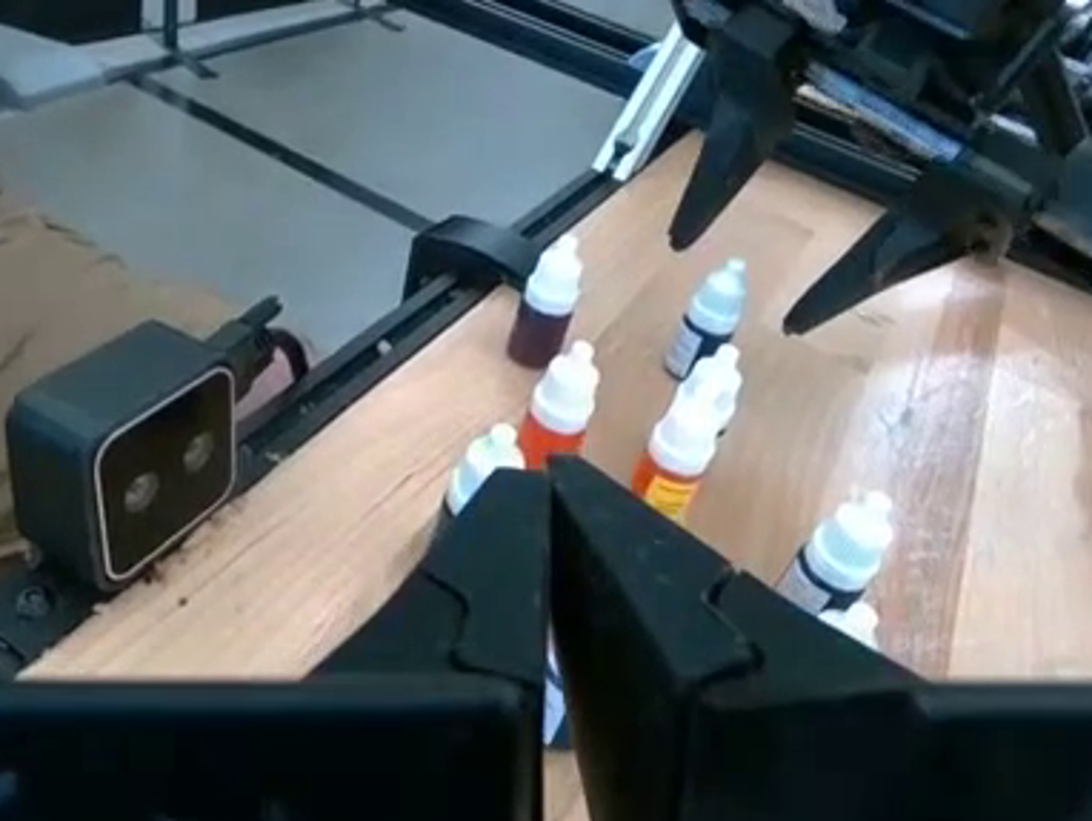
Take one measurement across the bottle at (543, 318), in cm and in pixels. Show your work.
Actual size ≈ 4.8 cm
Edges: (528, 367), (569, 236)
Apparent size = √((569 - 528)² + (367 - 236)²) = 137 px
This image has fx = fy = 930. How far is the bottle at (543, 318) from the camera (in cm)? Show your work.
Depth = focal length · actual size / apparent size = 930 · 4.8 / 137 = 32.6 cm
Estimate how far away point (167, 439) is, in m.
0.209
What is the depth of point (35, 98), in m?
0.712
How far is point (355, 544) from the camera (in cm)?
24.9
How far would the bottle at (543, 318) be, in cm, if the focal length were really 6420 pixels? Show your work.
Depth = focal length · actual size / apparent size = 6420 · 4.8 / 137 = 224.9 cm
